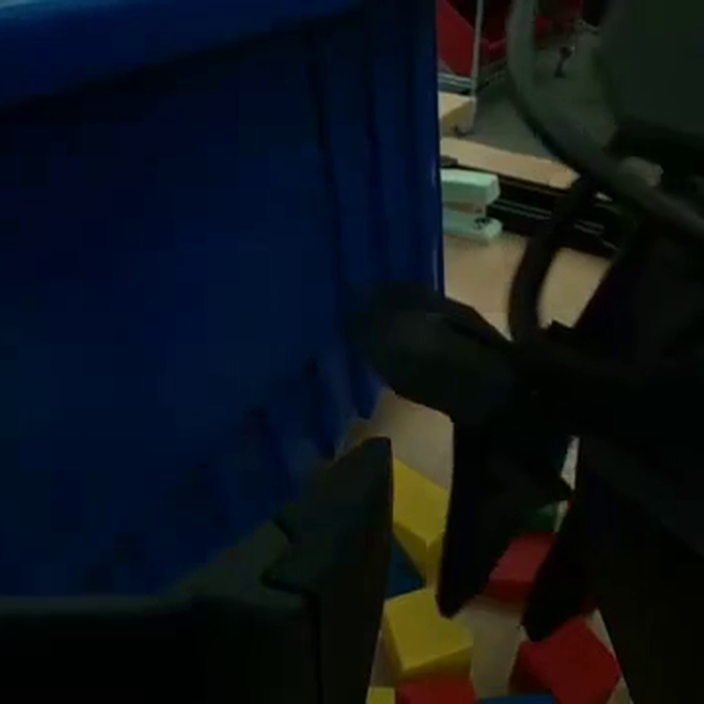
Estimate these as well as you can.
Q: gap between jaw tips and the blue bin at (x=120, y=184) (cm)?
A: 11 centimetres.
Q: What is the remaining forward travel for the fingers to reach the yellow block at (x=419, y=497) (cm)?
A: 16 centimetres.
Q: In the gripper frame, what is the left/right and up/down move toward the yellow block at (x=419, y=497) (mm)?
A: Left by 16 millimetres, then down by 110 millimetres.
